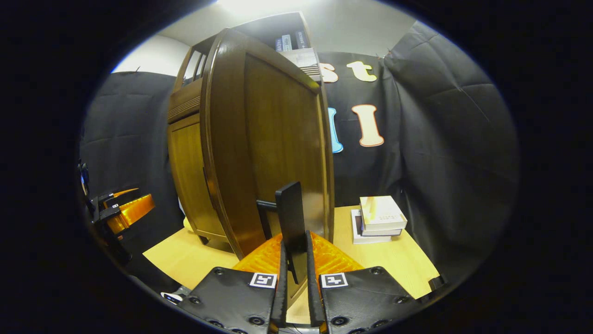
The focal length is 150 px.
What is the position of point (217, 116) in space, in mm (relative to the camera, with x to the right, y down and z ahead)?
(-66, -51, 104)

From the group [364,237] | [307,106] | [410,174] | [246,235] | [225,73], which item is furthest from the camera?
[410,174]

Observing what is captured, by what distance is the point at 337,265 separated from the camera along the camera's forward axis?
0.257 ft

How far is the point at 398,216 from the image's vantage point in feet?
1.503

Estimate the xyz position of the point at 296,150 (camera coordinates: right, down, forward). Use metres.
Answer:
(-0.001, -0.035, 0.219)

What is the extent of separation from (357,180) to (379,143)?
12.03 inches

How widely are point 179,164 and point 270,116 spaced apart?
41.0 centimetres

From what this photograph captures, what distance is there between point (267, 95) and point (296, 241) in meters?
0.181

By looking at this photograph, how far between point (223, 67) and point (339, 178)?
2.945 feet

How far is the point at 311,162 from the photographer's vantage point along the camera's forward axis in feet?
0.871

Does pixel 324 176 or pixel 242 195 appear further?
pixel 324 176

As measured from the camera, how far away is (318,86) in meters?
0.270

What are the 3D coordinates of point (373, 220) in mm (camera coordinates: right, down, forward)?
(292, 216, 496)

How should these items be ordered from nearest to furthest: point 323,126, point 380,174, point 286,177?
point 286,177, point 323,126, point 380,174

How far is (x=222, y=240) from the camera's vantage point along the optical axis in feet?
1.374

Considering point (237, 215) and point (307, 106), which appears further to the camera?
point (307, 106)

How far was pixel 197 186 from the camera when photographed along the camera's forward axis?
376 mm

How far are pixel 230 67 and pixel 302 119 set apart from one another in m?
0.152

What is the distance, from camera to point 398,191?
86.8 cm

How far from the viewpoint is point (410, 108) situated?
63.6cm

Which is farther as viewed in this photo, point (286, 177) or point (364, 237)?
point (364, 237)

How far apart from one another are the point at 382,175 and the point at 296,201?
3.138 ft

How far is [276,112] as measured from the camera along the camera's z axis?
17.4 cm
